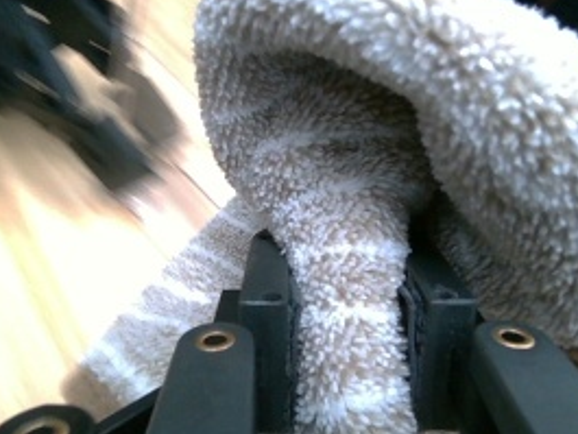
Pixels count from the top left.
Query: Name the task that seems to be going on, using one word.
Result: Grasping
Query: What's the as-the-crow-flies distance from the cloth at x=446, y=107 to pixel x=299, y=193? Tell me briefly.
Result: The distance from the cloth at x=446, y=107 to pixel x=299, y=193 is 1.2 in.
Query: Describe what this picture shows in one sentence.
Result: A black gripper holds a fluffy beige and white striped towel above a light wooden surface, with a blurry dark object at the upper left.
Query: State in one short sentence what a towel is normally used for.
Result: A towel is normally used for drying or wiping things.
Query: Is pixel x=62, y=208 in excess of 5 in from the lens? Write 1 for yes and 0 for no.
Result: 1
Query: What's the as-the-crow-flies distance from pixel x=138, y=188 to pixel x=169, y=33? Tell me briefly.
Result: The Euclidean distance from pixel x=138, y=188 to pixel x=169, y=33 measures 7.2 in.
